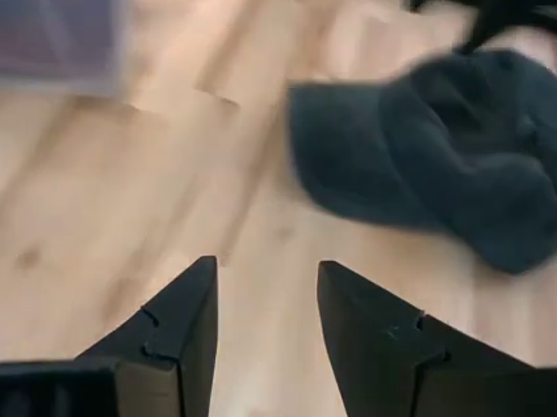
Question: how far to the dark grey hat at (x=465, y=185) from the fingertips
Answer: 276 mm

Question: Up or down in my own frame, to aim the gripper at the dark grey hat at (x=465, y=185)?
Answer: down

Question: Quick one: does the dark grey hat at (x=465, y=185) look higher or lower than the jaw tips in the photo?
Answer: higher

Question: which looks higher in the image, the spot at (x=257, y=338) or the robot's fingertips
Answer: the robot's fingertips

